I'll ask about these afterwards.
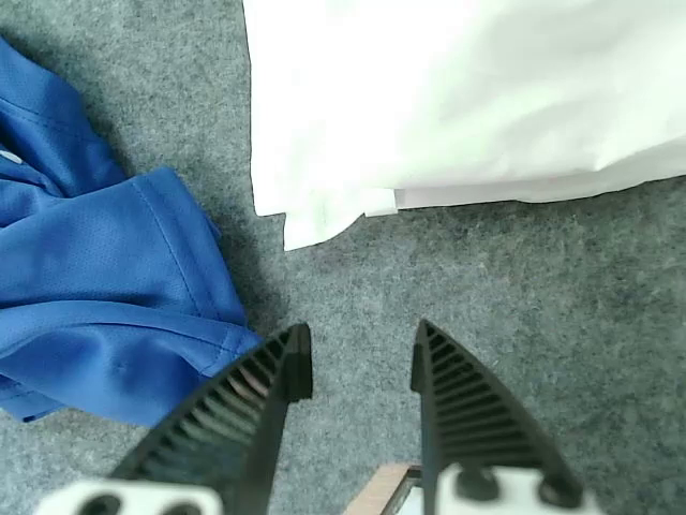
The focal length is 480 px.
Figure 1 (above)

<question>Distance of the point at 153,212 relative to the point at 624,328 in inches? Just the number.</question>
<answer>7.9</answer>
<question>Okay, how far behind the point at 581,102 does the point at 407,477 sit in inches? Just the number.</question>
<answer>1.6</answer>
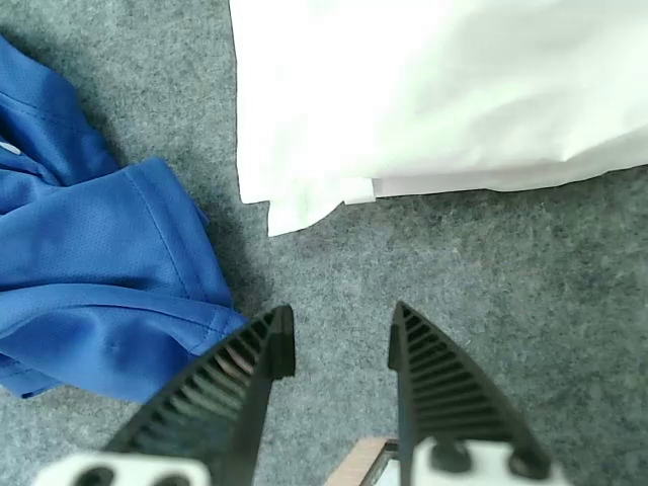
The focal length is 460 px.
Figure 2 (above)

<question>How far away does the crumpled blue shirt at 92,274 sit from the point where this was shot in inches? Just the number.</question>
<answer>7.4</answer>
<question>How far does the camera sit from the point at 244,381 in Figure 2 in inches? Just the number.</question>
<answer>3.9</answer>
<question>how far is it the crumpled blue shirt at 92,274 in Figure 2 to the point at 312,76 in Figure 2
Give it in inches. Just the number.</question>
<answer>5.0</answer>
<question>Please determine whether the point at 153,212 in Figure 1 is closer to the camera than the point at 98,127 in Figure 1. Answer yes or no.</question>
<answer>yes</answer>
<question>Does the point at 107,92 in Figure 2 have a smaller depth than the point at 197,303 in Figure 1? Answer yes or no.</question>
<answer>no</answer>
